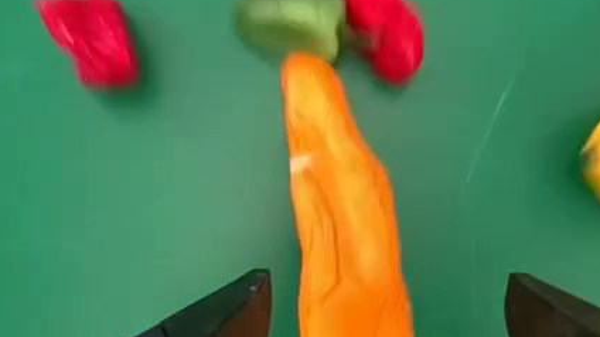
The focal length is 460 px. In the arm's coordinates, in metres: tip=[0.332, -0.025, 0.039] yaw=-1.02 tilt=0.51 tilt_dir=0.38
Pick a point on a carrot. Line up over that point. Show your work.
Carrot: at (348, 262)
Going straight down, the gripper lands at: (373, 295)
Gap right in the picture ≈ -0.006 m
Gap up in the picture ≈ 0.009 m
Picture right, in the arm's axes = (cos(yaw), sin(yaw)) = (cos(-1.02), sin(-1.02)) = (0.523, -0.852)
Picture up, in the arm's axes = (-sin(yaw), cos(yaw)) = (0.852, 0.523)
Move = gap right · picture right + gap up · picture up = -0.006 · (0.523, -0.852) + 0.009 · (0.852, 0.523) = (0.005, 0.010) m
New position = tip + move = (0.332, -0.025) + (0.005, 0.010) = (0.337, -0.015) m
Length of the move = √(0.005² + 0.010²) = 0.011 m
Lined up already (within 0.02 m)? 0.011 < 0.02, so yes
